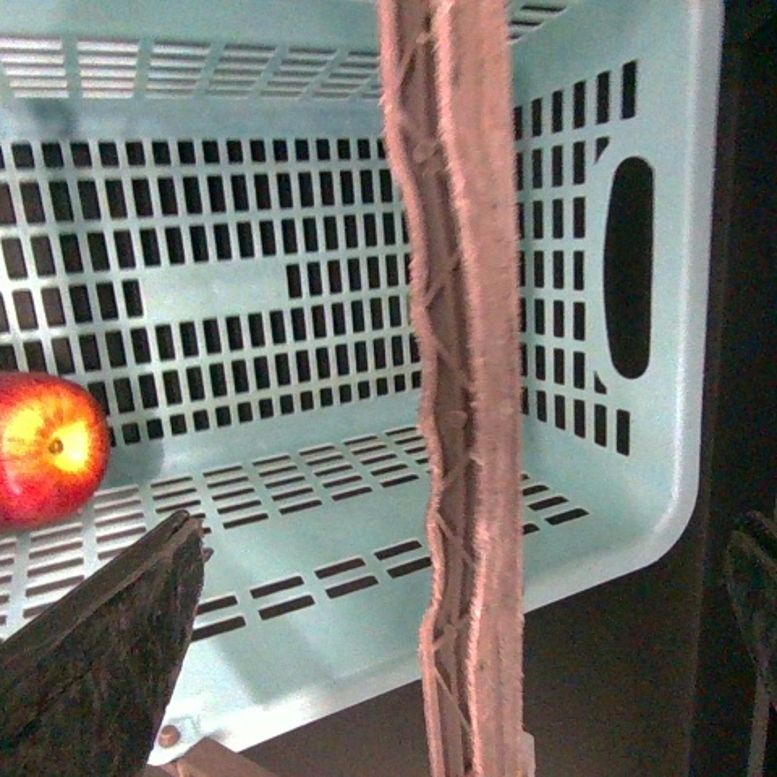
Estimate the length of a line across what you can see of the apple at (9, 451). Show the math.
Physical size ≈ 7.1 cm
Edges: (9, 373), (9, 530)
Apparent size = 530 − 373 = 157 px
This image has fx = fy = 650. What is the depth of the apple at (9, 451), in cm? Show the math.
Depth = focal length × physical size ÷ apparent size = 650 × 7.1 ÷ 157 = 29.4 cm
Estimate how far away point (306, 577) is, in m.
0.291
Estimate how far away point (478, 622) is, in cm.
11.7
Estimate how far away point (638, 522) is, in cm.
32.0
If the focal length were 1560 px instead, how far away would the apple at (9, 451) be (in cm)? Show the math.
Depth = focal length × physical size ÷ apparent size = 1560 × 7.1 ÷ 157 = 70.5 cm
